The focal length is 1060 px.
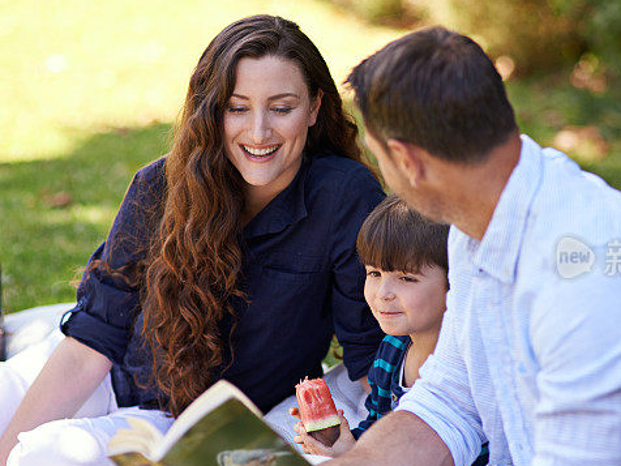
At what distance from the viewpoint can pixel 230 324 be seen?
3.59 meters

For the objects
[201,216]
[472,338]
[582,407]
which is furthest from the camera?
[201,216]

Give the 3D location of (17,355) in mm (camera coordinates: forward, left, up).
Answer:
(3977, 1096, -459)

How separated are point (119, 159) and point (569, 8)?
409cm

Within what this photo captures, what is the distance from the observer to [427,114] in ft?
7.08

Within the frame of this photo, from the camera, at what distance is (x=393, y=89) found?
2183mm

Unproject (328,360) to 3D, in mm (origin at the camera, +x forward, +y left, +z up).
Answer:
(4983, -83, -602)

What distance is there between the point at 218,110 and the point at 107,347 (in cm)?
93

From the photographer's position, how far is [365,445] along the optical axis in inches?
107

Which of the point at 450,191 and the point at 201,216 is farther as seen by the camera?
the point at 201,216

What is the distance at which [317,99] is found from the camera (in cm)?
350

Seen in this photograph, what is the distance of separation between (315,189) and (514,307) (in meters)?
1.36

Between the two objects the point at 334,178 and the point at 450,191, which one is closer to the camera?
the point at 450,191

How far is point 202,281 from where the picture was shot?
343 centimetres

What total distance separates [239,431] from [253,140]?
1.38 m

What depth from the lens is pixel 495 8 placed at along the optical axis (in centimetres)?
1026

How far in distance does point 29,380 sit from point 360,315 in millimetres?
1257

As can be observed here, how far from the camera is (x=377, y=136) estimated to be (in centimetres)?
226

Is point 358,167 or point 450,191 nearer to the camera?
point 450,191

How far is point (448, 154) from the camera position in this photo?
7.21 ft

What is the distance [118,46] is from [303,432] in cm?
867

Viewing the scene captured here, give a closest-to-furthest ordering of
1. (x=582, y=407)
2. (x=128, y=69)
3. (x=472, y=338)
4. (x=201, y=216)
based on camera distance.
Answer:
(x=582, y=407) < (x=472, y=338) < (x=201, y=216) < (x=128, y=69)

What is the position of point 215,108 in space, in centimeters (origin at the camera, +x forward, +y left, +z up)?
(338, 30, 39)
